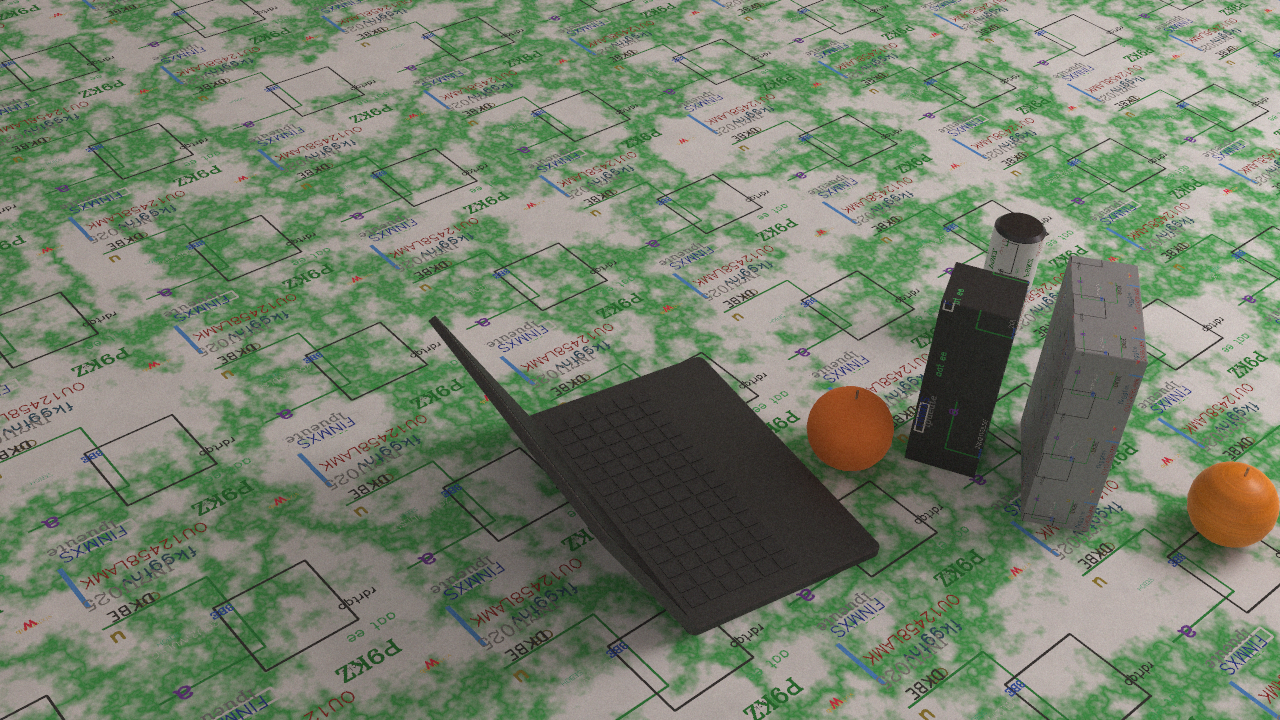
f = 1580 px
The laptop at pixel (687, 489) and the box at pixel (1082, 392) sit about 0.37 meters from each other.
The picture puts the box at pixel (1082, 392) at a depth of 1.37 meters.
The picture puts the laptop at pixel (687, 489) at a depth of 1.47 meters.
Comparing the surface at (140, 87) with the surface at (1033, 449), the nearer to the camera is the surface at (1033, 449).
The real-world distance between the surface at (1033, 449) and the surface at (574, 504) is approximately 0.49 meters.
